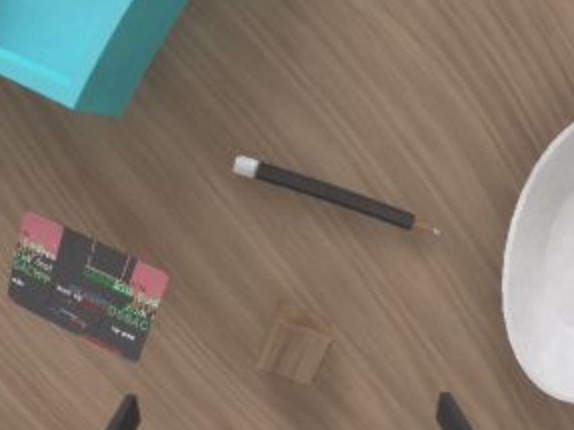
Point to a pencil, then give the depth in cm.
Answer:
(331,193), 18.9 cm

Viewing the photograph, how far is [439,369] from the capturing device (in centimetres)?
20.9

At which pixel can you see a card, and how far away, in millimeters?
[85, 287], 202 millimeters

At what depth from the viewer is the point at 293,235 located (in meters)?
0.20

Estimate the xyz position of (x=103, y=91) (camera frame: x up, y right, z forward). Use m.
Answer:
(0.053, -0.073, 0.161)

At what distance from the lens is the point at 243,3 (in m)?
0.18

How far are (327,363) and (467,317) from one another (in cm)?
7.7

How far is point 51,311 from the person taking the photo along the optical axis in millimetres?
204

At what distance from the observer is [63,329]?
20.7cm

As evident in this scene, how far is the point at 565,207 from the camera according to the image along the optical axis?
0.631ft

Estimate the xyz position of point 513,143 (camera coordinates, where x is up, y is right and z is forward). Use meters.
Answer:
(0.040, 0.110, 0.193)

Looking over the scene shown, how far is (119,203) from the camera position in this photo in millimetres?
198

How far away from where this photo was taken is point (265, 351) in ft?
0.59
